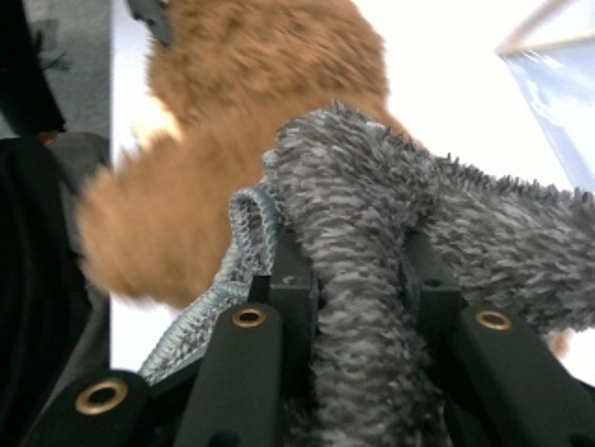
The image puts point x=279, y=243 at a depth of 8.7 cm.
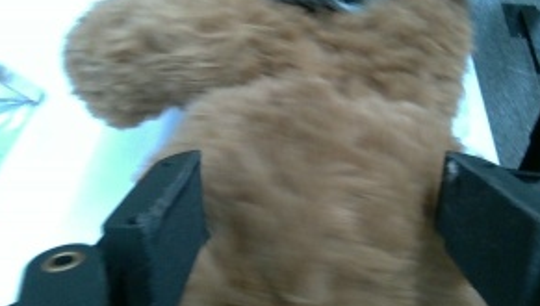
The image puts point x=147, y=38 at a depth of 15.4 cm.
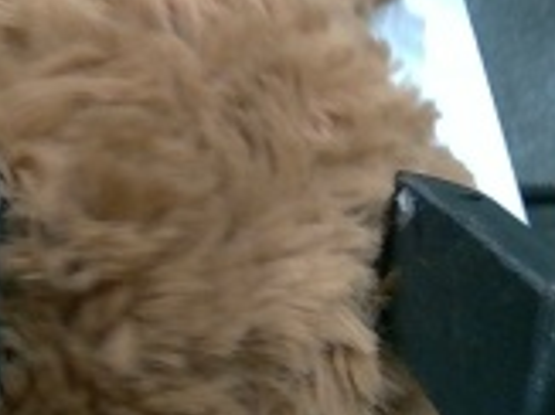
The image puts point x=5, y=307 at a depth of 8.2 cm.
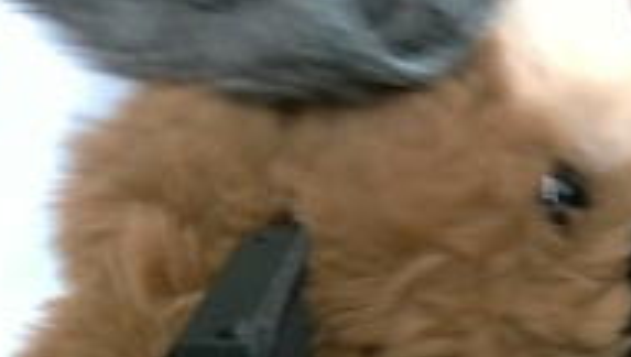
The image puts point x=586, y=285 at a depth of 8.2 cm.
